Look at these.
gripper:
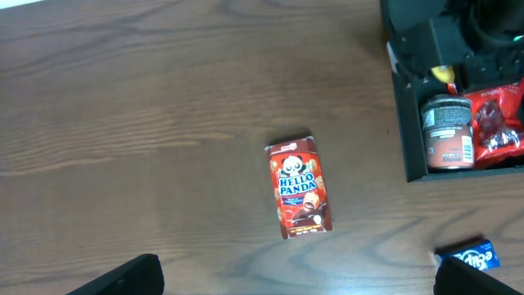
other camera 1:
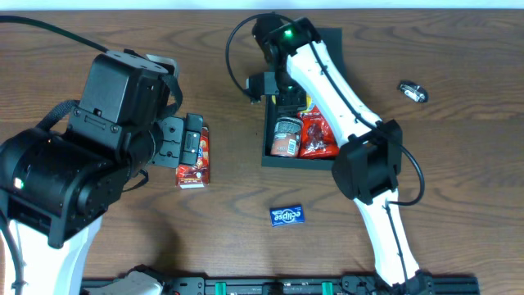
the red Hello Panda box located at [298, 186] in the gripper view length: 141 mm
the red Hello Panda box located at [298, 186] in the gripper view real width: 77 mm
